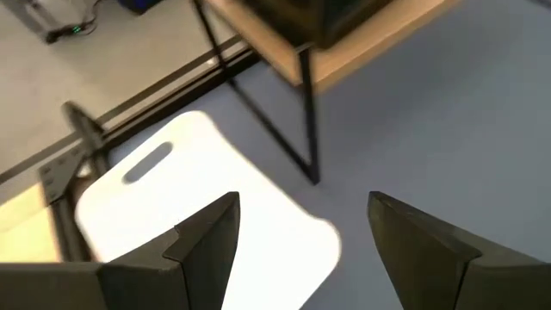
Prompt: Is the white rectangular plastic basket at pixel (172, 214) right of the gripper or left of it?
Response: Left

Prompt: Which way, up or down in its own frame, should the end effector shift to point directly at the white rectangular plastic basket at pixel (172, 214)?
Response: Down

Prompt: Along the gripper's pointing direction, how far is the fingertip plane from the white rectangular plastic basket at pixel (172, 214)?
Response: 11.3 centimetres

